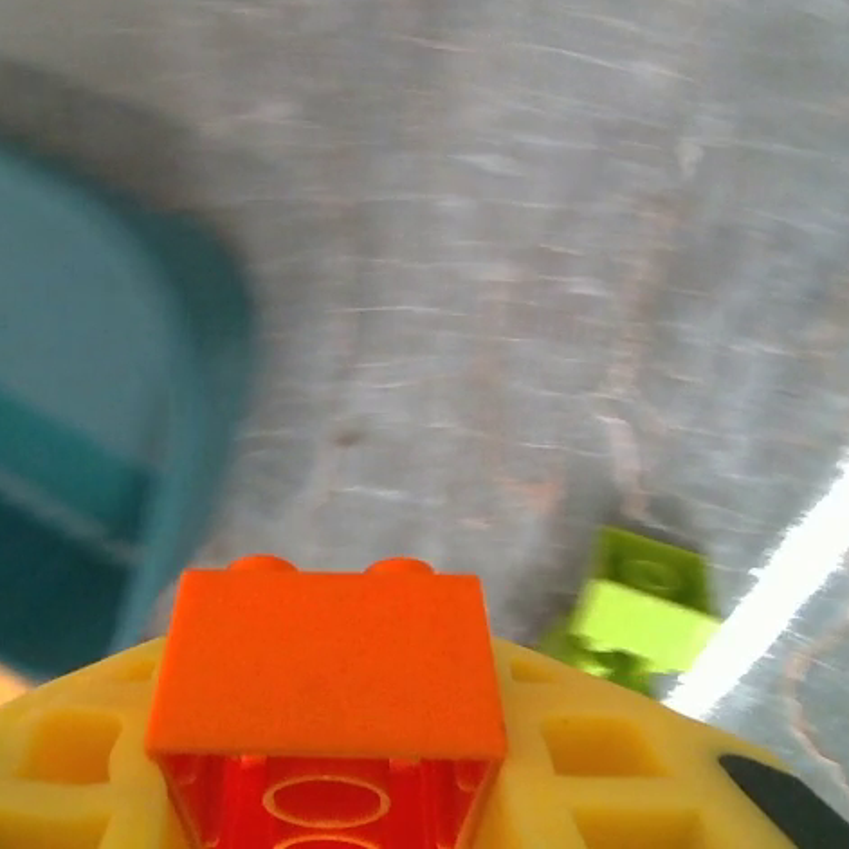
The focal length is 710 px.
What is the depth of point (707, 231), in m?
0.177
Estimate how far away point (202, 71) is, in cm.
21.2
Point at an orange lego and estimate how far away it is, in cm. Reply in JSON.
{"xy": [328, 678], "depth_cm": 6.6}
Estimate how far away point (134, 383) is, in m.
0.258
